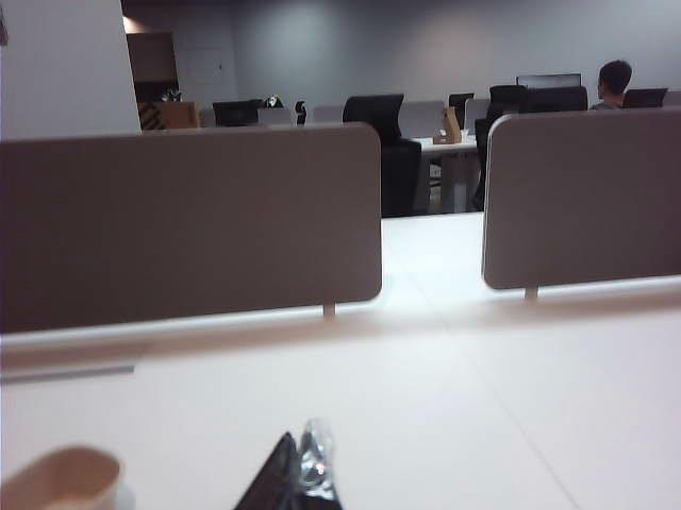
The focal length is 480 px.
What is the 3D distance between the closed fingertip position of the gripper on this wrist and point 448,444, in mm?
526

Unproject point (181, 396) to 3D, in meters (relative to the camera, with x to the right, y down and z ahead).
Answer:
(-0.232, 0.201, 0.681)

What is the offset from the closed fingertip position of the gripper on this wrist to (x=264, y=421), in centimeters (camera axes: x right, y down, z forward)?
(-9.6, 17.8, 52.6)

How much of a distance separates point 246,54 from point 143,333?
4.645 metres

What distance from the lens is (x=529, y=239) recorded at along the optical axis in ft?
2.968

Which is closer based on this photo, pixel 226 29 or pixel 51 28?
pixel 51 28

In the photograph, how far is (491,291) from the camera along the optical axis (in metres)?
1.006

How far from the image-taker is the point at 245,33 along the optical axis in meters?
4.878

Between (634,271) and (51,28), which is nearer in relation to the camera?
(634,271)

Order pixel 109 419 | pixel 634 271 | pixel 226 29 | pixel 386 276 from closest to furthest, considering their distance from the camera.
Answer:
pixel 109 419 < pixel 634 271 < pixel 386 276 < pixel 226 29

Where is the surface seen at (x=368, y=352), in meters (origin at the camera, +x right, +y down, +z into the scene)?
(0.036, 0.160, 0.782)

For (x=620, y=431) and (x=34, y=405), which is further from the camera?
(x=34, y=405)

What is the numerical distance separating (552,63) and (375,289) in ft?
16.224

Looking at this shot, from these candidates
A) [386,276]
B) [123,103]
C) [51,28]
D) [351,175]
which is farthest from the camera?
[123,103]

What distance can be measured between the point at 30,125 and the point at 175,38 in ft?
11.076

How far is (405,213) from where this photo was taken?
215.8 cm

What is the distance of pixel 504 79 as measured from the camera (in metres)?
4.979

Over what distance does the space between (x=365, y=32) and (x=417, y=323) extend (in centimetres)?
460.6

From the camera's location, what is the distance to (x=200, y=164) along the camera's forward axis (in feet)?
2.554

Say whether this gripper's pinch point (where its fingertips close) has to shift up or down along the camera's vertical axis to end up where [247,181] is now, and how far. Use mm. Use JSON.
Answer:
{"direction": "up", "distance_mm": 156}

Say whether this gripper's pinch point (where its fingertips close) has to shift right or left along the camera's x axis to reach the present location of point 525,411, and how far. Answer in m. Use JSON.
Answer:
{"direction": "right", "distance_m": 0.237}

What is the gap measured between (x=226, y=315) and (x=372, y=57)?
4.574 m

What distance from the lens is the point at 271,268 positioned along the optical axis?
2.809 ft

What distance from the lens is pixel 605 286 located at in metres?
1.015

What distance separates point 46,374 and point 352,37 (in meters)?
4.761

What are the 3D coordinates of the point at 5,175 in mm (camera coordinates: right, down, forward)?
(-524, -120, 746)

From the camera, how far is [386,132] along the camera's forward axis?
6.622ft
